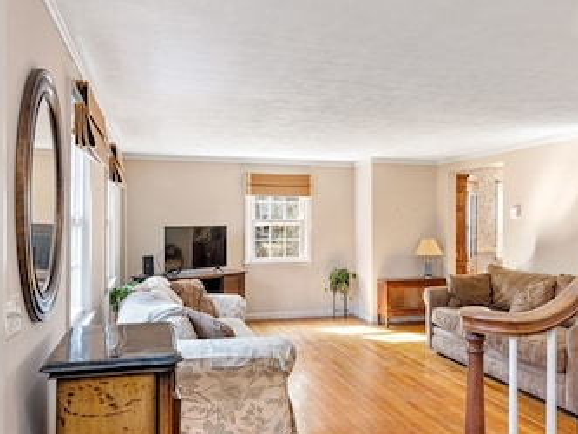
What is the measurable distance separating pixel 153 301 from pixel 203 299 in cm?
162

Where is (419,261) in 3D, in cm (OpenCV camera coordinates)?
(191, 65, 787)

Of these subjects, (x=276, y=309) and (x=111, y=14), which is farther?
(x=276, y=309)

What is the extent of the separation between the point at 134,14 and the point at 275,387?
2169 mm

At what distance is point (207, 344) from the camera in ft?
10.9

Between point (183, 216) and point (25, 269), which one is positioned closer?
point (25, 269)

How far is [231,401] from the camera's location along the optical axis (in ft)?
10.7

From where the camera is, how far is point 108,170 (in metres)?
4.83

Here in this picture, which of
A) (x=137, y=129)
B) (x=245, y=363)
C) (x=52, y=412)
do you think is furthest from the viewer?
(x=137, y=129)

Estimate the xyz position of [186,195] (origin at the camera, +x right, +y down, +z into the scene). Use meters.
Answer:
(-1.40, -0.28, 7.70)

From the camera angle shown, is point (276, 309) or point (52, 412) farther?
point (276, 309)

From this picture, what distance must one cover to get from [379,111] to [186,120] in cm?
173

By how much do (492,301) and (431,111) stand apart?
2.53 meters

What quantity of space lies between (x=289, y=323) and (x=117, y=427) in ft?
19.6

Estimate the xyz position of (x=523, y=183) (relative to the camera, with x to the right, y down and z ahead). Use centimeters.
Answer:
(271, -38, 621)

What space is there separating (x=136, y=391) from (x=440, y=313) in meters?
4.37

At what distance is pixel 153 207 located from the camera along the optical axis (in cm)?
757

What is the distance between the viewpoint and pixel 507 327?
148cm

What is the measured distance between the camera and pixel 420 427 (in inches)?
144

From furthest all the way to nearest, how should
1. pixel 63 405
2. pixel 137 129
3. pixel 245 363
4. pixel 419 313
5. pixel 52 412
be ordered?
pixel 419 313 → pixel 137 129 → pixel 245 363 → pixel 52 412 → pixel 63 405

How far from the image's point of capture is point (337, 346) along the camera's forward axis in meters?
6.18

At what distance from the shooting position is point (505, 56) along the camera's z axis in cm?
306

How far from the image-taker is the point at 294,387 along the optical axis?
4625 mm
